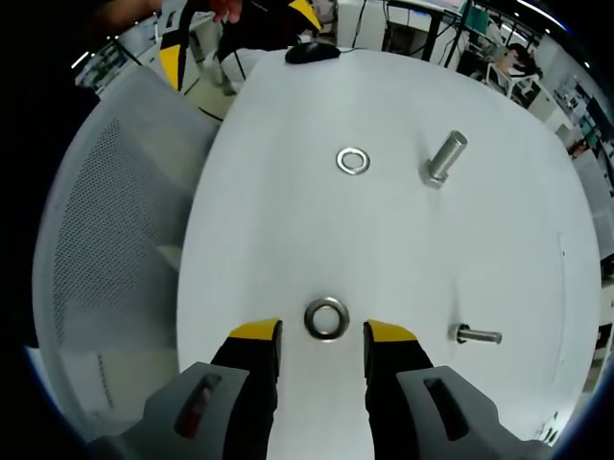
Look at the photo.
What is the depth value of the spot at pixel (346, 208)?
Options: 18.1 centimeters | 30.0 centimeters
18.1 centimeters
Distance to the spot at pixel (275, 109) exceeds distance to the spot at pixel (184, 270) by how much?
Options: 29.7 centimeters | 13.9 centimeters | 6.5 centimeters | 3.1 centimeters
6.5 centimeters
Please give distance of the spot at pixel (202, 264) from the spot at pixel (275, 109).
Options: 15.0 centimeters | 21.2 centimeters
21.2 centimeters
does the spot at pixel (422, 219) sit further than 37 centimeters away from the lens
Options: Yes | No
No
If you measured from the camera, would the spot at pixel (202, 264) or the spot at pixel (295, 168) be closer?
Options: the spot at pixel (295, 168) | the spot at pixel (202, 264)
the spot at pixel (202, 264)
